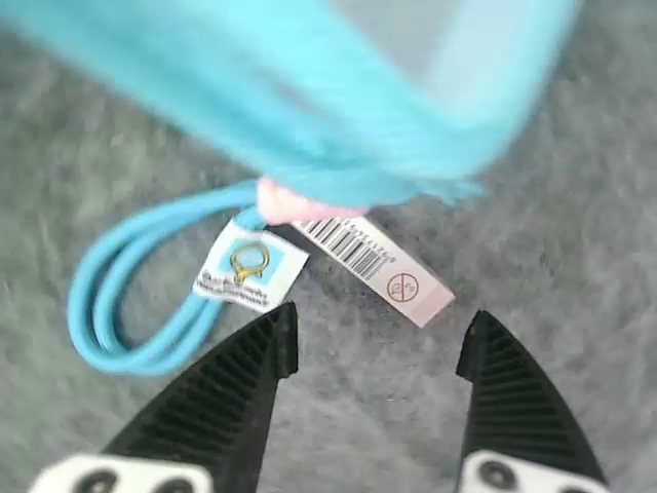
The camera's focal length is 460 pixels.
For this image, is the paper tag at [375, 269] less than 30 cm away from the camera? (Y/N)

Y

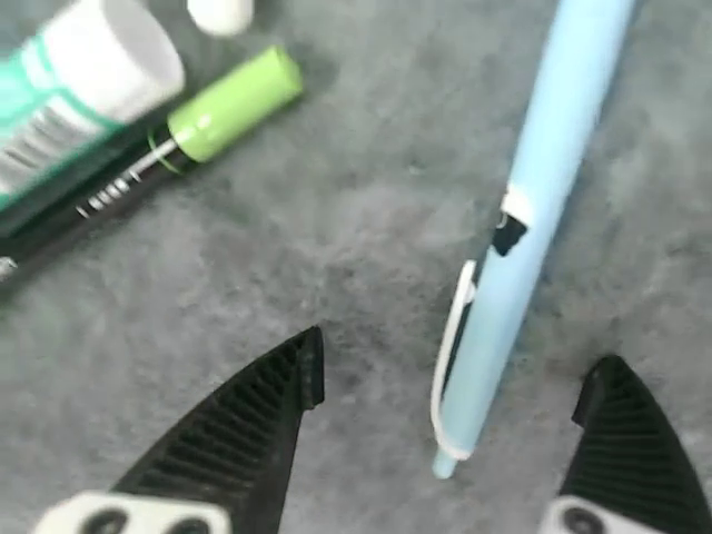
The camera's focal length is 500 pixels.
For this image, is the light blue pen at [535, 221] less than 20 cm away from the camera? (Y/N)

Y

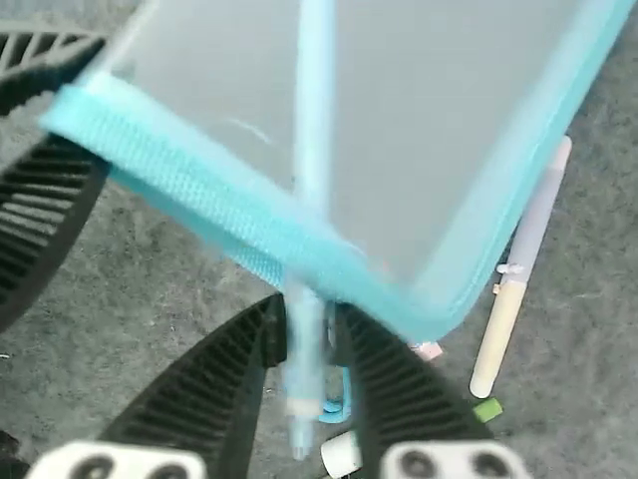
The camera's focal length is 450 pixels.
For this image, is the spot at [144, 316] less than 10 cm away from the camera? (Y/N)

N

